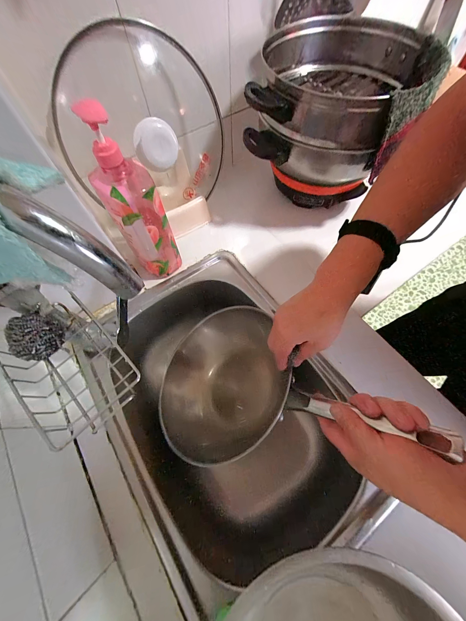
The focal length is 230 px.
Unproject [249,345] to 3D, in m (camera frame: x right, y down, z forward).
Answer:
(0.041, 0.086, 0.577)

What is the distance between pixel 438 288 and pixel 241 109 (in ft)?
4.60

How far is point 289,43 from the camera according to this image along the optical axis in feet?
1.54

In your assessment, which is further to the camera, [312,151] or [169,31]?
[169,31]

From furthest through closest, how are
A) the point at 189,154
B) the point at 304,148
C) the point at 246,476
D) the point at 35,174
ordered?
the point at 189,154 > the point at 246,476 > the point at 304,148 > the point at 35,174

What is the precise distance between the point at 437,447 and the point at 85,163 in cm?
75.3

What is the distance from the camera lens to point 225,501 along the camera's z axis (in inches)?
17.31

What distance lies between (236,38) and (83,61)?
0.30 m

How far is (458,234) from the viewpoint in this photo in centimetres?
54.2

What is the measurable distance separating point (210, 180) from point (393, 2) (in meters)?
0.60

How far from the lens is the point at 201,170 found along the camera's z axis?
0.51 m

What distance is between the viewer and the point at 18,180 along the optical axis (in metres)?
0.16

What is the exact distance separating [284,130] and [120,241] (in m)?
0.42

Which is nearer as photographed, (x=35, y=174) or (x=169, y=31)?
(x=35, y=174)

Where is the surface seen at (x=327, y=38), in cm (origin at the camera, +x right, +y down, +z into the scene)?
(19.6, -56.4, 48.0)

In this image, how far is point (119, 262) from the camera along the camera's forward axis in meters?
0.18

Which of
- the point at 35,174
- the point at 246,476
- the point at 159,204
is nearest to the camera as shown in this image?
the point at 35,174

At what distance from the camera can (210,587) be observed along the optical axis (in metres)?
0.30

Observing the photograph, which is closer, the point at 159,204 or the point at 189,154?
the point at 159,204

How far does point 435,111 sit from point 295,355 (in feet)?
1.12

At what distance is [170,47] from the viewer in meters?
0.40

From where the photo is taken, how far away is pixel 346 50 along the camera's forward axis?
0.50 meters

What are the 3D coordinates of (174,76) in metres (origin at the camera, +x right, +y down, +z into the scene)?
(-0.117, -0.467, 0.462)
